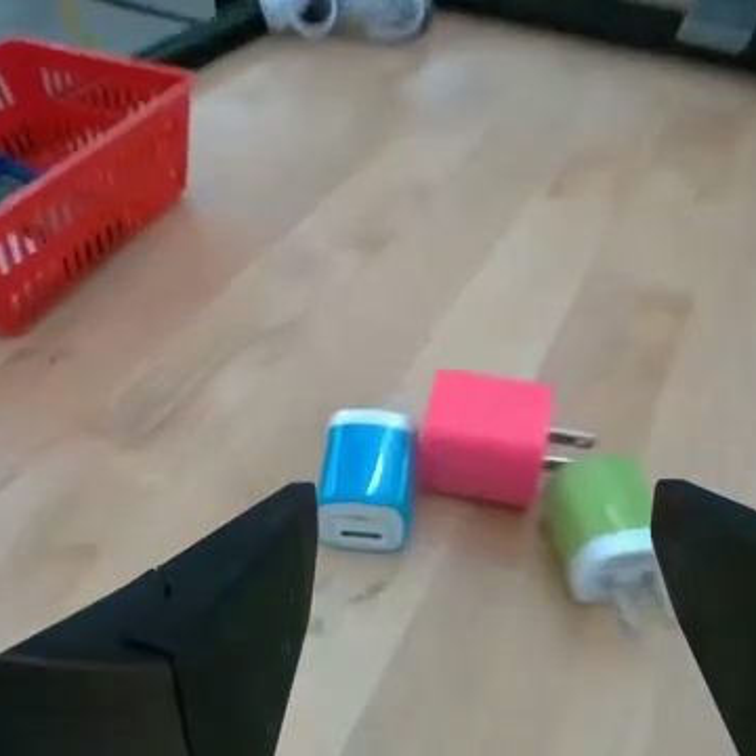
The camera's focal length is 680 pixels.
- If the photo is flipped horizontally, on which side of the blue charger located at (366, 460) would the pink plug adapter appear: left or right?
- left
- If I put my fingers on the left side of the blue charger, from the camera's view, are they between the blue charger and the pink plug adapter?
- no
